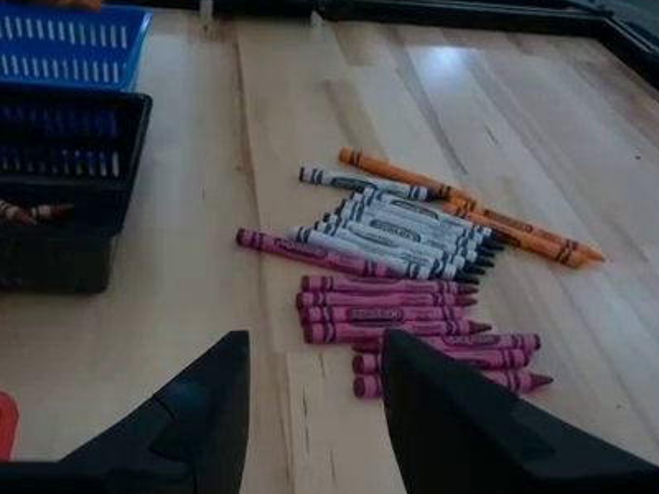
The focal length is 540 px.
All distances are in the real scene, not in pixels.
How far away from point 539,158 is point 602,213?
2.41 inches

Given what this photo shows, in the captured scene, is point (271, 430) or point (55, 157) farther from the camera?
point (55, 157)

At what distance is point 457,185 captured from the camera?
0.362 metres

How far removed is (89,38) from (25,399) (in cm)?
25.9

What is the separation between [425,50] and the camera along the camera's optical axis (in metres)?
0.519

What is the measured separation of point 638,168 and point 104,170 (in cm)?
37.4

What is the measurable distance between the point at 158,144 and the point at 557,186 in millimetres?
268

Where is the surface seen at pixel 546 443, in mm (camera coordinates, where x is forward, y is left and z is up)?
(65, -25, -23)

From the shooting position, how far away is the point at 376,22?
0.553 m

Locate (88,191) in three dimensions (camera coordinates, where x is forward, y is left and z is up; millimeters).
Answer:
(288, 136, 31)

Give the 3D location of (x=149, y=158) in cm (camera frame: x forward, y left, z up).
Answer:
(32.5, 11.3, 5.5)

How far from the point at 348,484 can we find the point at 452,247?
14.7cm

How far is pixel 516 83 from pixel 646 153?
0.121 metres

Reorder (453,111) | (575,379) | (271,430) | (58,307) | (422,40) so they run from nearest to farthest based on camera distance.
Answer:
(271,430) < (58,307) < (575,379) < (453,111) < (422,40)

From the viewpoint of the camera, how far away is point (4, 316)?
22.1 centimetres

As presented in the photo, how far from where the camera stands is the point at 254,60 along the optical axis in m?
0.447

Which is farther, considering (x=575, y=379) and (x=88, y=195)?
(x=88, y=195)

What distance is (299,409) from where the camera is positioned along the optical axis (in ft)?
0.718

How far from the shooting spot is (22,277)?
22.2cm

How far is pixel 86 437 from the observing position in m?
0.191

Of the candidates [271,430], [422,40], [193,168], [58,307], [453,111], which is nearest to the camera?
[271,430]

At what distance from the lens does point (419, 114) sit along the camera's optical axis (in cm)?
42.4

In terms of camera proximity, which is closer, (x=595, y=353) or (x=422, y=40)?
(x=595, y=353)
